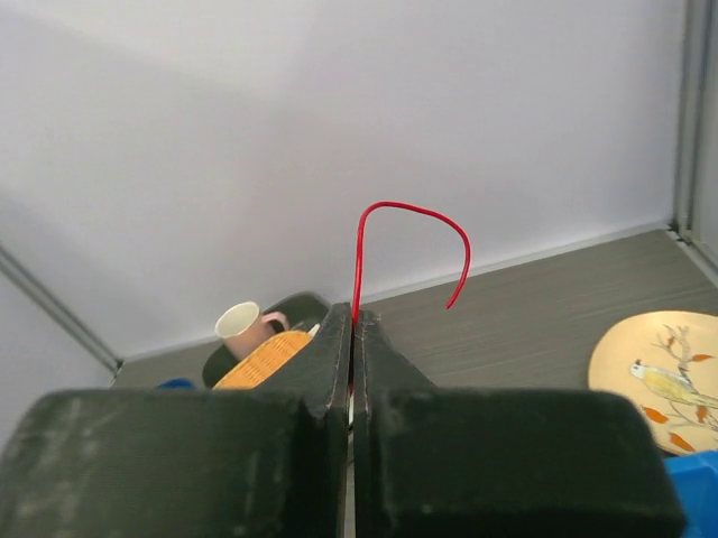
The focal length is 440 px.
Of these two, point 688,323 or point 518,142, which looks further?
point 518,142

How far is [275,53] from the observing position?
0.610m

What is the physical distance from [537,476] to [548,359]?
62.9cm

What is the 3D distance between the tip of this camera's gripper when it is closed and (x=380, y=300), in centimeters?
67.5

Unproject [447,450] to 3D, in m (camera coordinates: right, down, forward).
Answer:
(0.006, 0.013, 0.032)

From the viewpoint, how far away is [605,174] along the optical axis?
68.9 cm

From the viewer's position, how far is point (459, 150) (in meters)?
0.680

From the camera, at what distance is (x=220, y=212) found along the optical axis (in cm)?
76.8

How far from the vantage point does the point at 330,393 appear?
0.255 ft

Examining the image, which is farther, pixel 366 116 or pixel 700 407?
pixel 366 116

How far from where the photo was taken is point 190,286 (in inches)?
34.38

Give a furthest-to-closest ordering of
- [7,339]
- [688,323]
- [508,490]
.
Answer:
[7,339] > [688,323] > [508,490]

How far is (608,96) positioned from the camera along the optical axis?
0.619m

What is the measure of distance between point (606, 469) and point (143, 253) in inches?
35.83

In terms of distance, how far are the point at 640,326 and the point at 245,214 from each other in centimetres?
62.3

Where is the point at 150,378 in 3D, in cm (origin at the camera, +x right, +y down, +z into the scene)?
(-43.2, 22.6, 89.8)

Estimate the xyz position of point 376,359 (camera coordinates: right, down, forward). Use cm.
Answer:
(0.3, 2.0, 9.8)

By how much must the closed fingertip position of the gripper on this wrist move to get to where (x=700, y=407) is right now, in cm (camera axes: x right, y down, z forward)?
(37.5, 13.4, 32.6)

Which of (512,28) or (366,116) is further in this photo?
(366,116)

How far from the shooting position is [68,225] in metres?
0.801

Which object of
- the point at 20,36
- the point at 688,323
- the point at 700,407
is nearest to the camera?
the point at 700,407

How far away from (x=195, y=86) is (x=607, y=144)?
0.622 metres

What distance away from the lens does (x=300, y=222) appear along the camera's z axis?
0.772 m

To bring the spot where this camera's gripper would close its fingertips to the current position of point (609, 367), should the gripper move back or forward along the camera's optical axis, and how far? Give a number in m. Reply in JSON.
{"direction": "forward", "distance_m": 0.389}

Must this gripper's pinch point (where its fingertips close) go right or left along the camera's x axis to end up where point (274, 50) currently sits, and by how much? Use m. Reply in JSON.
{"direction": "left", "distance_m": 0.118}

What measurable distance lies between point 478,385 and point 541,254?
283mm

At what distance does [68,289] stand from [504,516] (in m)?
1.062
